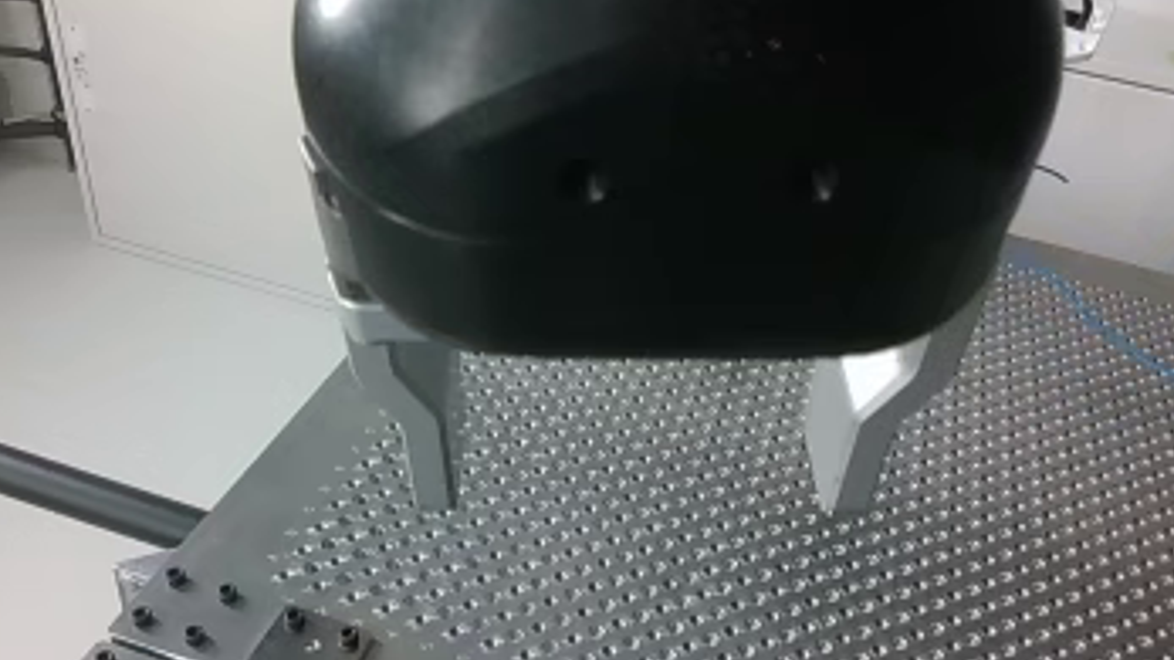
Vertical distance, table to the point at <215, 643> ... 0.0 cm
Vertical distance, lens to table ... 43.7 cm
